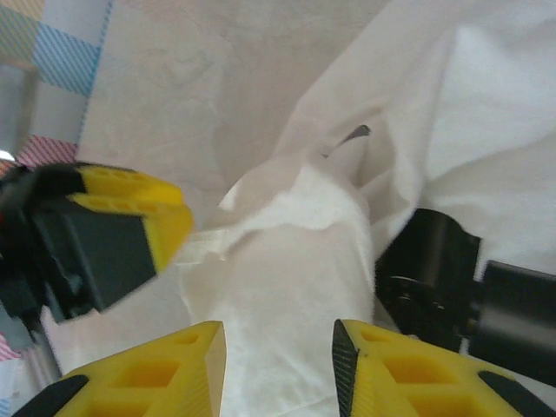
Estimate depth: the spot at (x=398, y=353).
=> about 71 millimetres
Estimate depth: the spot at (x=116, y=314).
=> about 400 millimetres
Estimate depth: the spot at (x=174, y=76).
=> about 369 millimetres
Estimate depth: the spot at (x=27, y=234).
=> about 155 millimetres
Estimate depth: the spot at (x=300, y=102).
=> about 241 millimetres
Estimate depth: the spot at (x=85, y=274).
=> about 166 millimetres
